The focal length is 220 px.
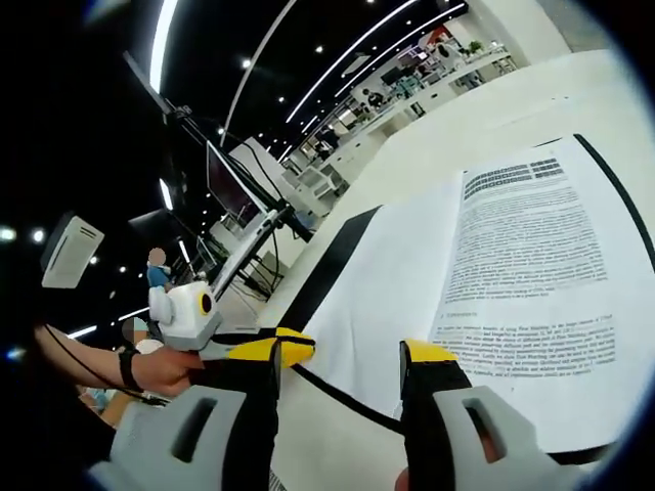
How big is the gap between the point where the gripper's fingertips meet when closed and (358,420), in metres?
0.072

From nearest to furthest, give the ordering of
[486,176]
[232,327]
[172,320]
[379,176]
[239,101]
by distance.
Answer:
[172,320]
[486,176]
[232,327]
[379,176]
[239,101]

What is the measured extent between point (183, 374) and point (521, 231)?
37.6cm

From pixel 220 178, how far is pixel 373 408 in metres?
0.600

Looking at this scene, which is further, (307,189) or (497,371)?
(307,189)

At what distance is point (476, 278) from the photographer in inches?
5.48

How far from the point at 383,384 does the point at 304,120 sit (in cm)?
594.5

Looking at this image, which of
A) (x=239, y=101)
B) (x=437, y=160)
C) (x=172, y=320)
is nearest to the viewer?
(x=172, y=320)

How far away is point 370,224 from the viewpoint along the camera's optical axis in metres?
0.378

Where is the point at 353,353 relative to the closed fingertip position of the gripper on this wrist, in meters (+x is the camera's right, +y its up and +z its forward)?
(0.012, -0.033, 0.060)

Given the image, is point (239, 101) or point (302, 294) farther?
point (239, 101)

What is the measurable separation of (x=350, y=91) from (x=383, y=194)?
230.54 inches

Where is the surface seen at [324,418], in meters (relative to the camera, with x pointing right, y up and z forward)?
(-0.010, -0.149, 0.150)

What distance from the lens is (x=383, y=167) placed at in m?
0.615

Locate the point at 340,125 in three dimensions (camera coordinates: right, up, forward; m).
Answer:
(0.110, 3.178, 4.822)

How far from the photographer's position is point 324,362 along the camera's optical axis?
0.204 m

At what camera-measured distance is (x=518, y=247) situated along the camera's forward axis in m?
0.122

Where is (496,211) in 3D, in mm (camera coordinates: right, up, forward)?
(153, 38, 162)

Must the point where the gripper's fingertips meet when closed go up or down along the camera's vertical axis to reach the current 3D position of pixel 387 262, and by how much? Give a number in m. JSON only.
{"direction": "up", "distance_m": 0.048}

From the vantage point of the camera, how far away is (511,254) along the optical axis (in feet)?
0.410

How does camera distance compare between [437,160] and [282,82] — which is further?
[282,82]

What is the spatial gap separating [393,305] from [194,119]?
781mm

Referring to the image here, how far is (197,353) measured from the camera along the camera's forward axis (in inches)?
7.52

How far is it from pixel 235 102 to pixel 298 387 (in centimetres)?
391.1

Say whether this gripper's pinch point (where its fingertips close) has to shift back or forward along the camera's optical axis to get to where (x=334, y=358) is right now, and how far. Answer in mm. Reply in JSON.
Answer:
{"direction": "forward", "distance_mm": 73}

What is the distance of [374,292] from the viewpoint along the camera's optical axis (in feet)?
0.762

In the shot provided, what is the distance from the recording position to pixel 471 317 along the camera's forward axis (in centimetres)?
12.2
